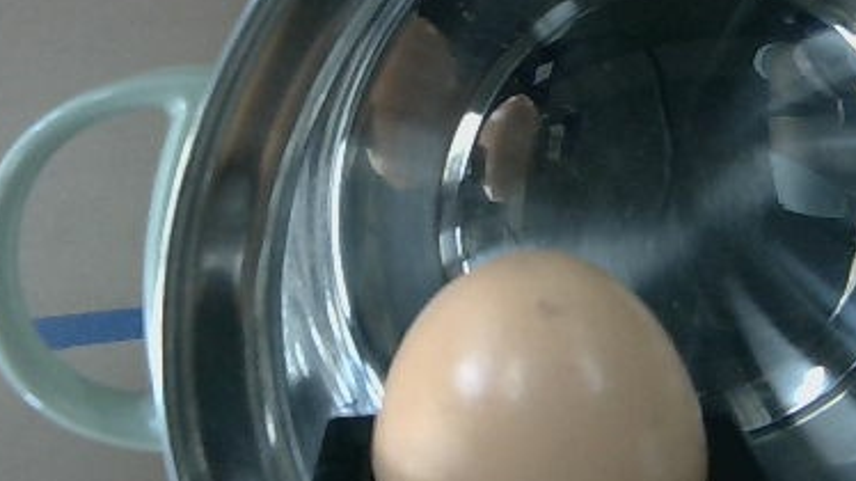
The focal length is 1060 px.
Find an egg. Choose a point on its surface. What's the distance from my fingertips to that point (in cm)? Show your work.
Where the fingertips would meet: at (529, 478), depth: about 16.0 cm
Egg: at (541, 438), depth: about 13.1 cm
Ahead = object depth - fingertip depth = 13.1 - 16.0 = -2.9 cm
Right of the fingertips: about -0.1 cm
Down from the fingertips: about -1.6 cm
Distance = sqrt(ahead^2 + right^2 + down^2) = sqrt((-2.9)^2 + (-0.1)^2 + (-1.6)^2) = 3.3 cm
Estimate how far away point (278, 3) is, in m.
0.184
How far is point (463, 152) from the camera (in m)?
0.286
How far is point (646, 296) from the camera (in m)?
0.297
